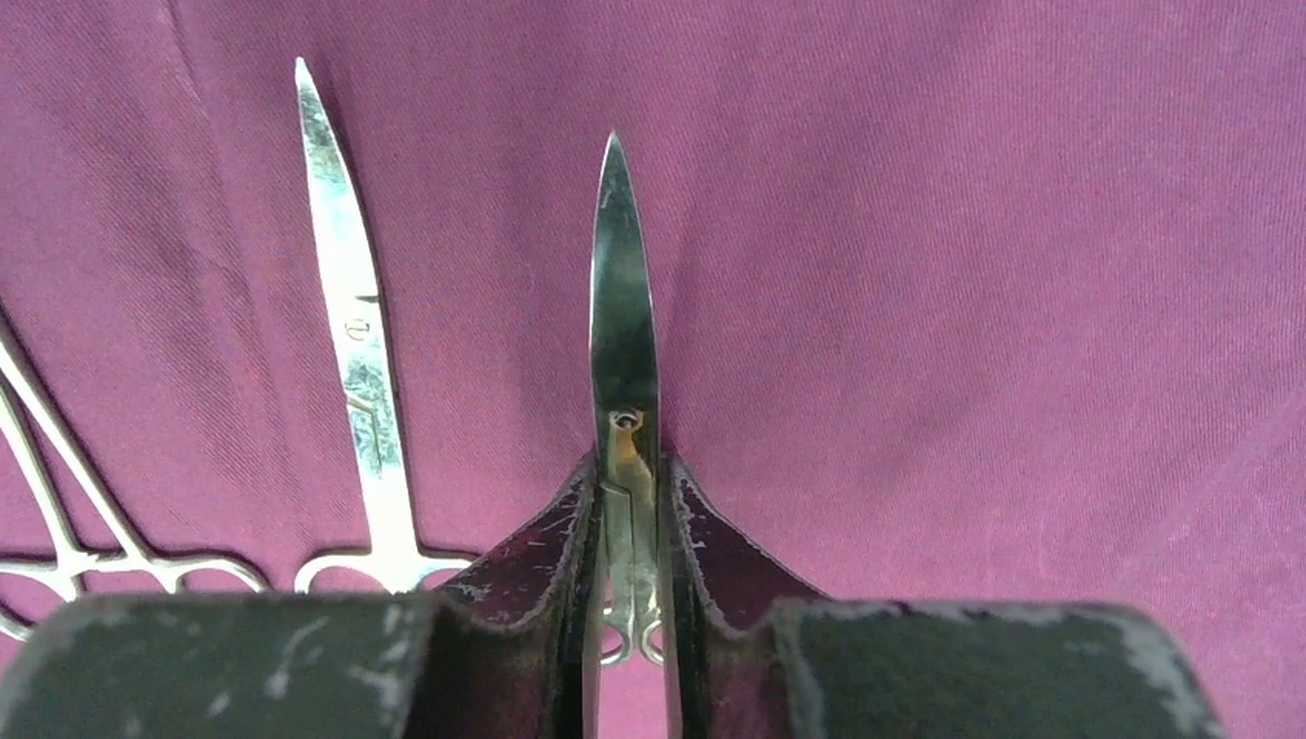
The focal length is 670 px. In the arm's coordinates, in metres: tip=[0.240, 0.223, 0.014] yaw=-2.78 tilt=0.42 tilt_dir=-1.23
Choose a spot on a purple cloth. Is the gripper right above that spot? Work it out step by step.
Purple cloth: pixel (972, 191)
Going straight down, the gripper lands at: (635, 465)
Gap right in the picture ≈ 0.061 m
Gap up in the picture ≈ 0.062 m
Picture right, in the arm's axes = (cos(yaw), sin(yaw)) = (cos(-2.78), sin(-2.78)) = (-0.935, -0.354)
Picture up, in the arm's axes = (-sin(yaw), cos(yaw)) = (0.354, -0.935)
Move = gap right · picture right + gap up · picture up = 0.061 · (-0.935, -0.354) + 0.062 · (0.354, -0.935) = (-0.035, -0.080) m
New position = tip + move = (0.240, 0.223) + (-0.035, -0.080) = (0.205, 0.143) m
Length of the move = √((-0.035)² + (-0.080)²) = 0.087 m
Lined up (within 0.02 m)? 0.087 ≥ 0.02, so no
